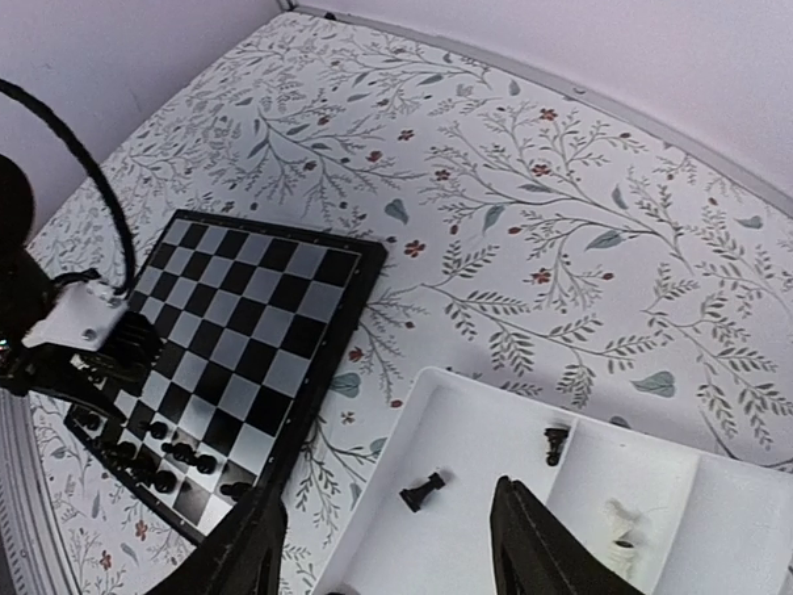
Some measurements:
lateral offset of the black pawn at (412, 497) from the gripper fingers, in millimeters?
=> right: 21 millimeters
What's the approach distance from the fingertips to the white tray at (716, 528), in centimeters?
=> 4.2 centimeters
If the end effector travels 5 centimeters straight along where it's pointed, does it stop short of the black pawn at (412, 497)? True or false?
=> true
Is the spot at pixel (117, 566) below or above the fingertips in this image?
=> below
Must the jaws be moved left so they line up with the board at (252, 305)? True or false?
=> true
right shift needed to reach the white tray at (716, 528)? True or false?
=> true
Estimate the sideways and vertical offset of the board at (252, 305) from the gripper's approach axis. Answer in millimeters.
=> left: 108 millimeters / down: 94 millimeters
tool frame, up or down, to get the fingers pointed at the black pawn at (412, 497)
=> down
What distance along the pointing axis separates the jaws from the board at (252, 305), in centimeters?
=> 26.7 centimeters
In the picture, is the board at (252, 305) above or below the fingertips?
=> above
